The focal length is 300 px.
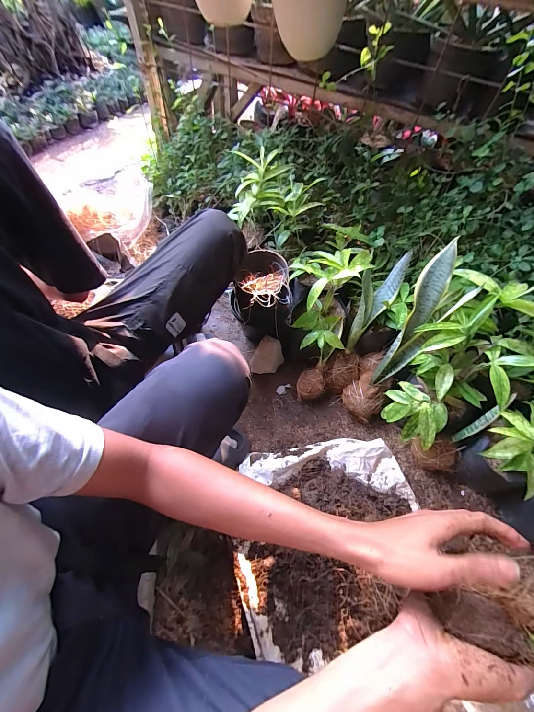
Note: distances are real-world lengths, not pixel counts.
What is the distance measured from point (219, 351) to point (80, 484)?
0.215 m

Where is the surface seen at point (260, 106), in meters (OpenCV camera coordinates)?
(-0.030, -1.144, 1.371)

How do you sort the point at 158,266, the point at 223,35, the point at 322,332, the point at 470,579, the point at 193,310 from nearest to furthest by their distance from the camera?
the point at 470,579
the point at 158,266
the point at 193,310
the point at 322,332
the point at 223,35

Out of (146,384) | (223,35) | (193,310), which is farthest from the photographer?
(223,35)

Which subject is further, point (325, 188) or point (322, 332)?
point (325, 188)

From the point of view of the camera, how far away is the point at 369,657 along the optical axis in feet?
0.875

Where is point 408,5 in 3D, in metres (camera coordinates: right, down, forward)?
(0.360, -0.895, 0.762)

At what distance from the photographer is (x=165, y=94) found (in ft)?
3.386

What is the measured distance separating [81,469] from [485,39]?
3.820 ft

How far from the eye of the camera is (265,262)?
0.730m

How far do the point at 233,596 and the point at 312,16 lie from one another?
1281 millimetres

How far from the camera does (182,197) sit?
44.24 inches

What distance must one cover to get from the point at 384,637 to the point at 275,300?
57.4cm

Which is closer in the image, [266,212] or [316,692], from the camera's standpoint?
[316,692]

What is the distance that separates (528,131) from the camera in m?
0.699

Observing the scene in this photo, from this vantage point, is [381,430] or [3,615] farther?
[381,430]

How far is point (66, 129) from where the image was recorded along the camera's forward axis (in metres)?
1.516

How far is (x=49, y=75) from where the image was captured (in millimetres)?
1595

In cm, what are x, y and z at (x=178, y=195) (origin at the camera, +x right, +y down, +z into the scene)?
(-33.3, -60.6, 112.7)

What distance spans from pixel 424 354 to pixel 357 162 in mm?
614

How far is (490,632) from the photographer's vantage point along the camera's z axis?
252 millimetres

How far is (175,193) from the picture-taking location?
1.128 metres

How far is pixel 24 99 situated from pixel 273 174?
1.698m
